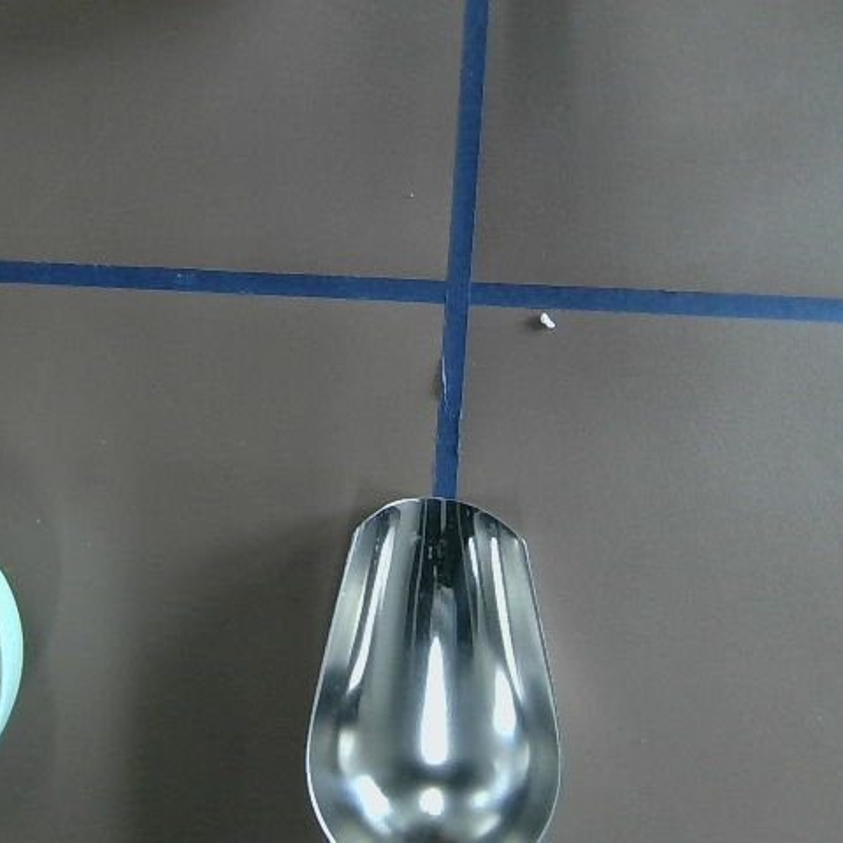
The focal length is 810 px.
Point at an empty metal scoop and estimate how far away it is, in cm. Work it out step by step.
Position in the image: (434, 687)
Edge pixels: (320, 670), (548, 670)
Size in the image = 548 − 320 = 228 px
Physical size ≈ 9.3 cm
Distance from the camera = focal length × physical size ÷ size in the image = 810 × 9.3 ÷ 228 = 33.0 cm
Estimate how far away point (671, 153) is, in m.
0.344
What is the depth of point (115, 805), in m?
0.362
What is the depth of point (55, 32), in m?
0.368
